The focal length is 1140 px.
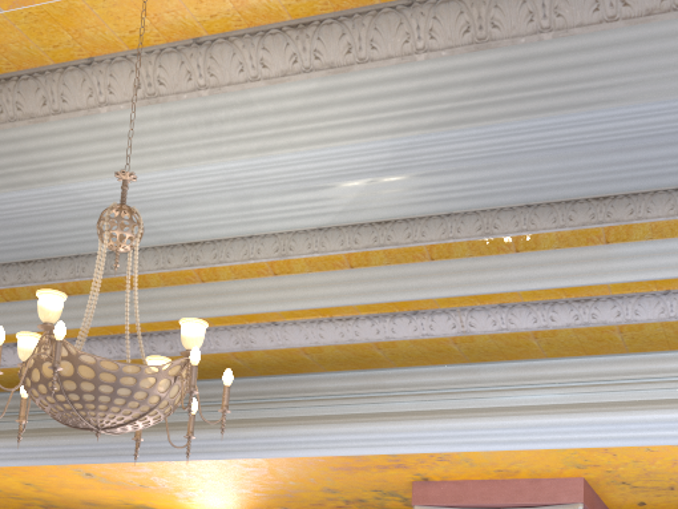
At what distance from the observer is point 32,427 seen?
7271 mm

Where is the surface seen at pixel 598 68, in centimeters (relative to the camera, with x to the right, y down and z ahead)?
(112, -78, 519)

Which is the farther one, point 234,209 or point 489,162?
point 234,209

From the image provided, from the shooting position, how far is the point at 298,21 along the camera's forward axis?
5620 mm

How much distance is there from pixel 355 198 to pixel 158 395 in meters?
1.80

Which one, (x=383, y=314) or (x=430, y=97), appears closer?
(x=430, y=97)

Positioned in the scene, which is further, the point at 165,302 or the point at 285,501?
the point at 285,501

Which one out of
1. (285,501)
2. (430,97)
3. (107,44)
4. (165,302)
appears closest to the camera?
(430,97)

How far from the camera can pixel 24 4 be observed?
267 centimetres

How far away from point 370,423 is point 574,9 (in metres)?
2.38

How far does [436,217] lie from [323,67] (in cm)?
90

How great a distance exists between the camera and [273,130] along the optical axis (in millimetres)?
5772

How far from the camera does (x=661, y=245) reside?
549 centimetres

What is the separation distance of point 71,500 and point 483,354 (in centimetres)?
357

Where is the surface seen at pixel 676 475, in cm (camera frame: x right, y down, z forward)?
(190, 123, 630)

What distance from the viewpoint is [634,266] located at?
18.1 feet

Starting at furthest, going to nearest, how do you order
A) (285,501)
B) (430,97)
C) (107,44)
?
(285,501)
(107,44)
(430,97)

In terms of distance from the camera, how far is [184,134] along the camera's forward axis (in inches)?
234

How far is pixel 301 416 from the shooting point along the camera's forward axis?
656 centimetres

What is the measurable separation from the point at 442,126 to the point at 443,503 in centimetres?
242

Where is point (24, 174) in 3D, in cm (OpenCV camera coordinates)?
(-167, -40, 631)

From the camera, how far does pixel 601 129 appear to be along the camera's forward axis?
536 centimetres

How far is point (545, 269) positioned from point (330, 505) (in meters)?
2.88
